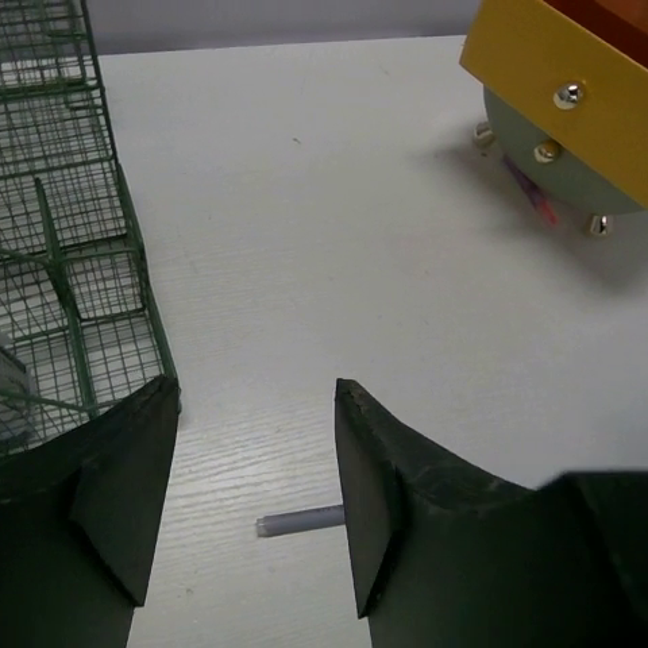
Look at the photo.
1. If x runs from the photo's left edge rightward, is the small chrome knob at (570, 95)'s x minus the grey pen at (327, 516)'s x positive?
Yes
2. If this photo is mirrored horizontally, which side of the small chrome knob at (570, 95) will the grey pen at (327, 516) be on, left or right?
Right
